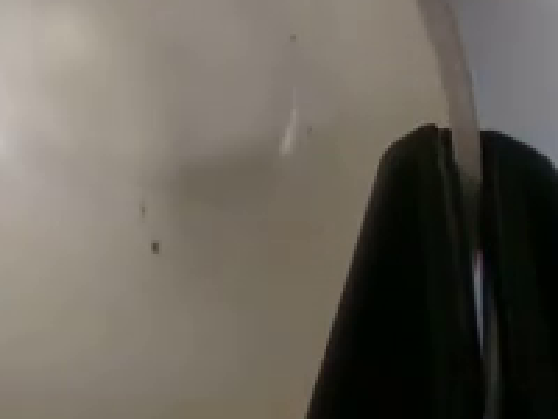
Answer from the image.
measured depth of the point at (498, 40) ... 11.9 inches
measured depth of the point at (1, 336) ... 7.5 inches
measured depth of the point at (54, 168) ... 7.7 inches
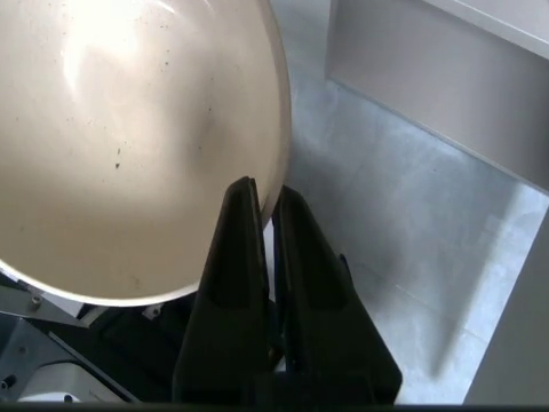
measured depth of the point at (370, 299) ... 27.7 inches
measured depth of the point at (502, 287) ... 26.0 inches
measured depth of the point at (511, 252) ... 25.8 inches
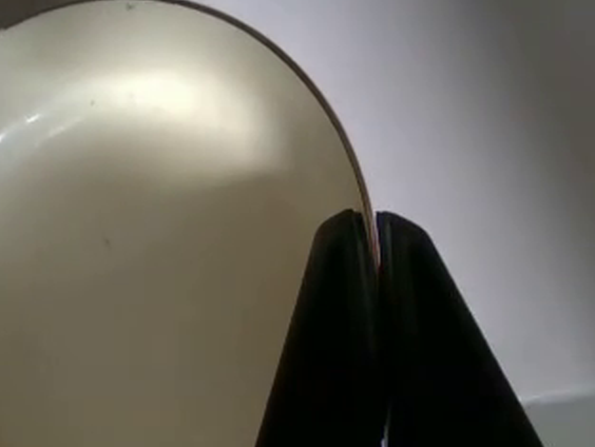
measured depth of the point at (326, 37) ... 8.3 inches
measured depth of the point at (419, 82) ... 8.2 inches
measured depth of the point at (502, 103) ... 8.1 inches
